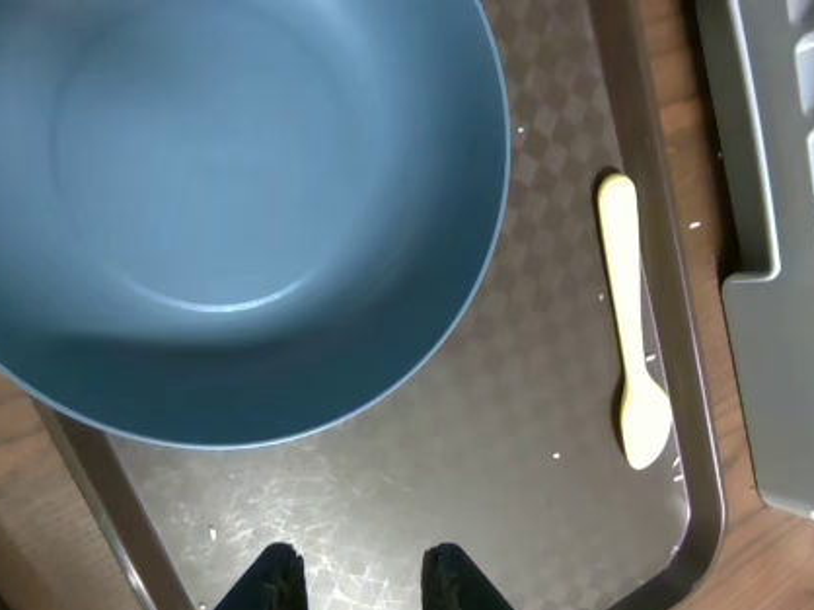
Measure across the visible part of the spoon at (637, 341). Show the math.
Actual size ≈ 15.8 cm
Edges: (620, 173), (650, 464)
Size in pixels = sqrt((650 - 620)^2 + (464 - 173)^2) = 293 px
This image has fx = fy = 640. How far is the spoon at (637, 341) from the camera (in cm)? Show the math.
Distance from the camera = focal length * actual size / size in pixels = 640 * 15.8 / 293 = 34.5 cm
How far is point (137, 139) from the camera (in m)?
0.234
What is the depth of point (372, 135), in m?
0.263
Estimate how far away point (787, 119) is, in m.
0.287
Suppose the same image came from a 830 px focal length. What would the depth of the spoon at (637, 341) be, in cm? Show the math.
Distance from the camera = focal length * actual size / size in pixels = 830 * 15.8 / 293 = 44.8 cm
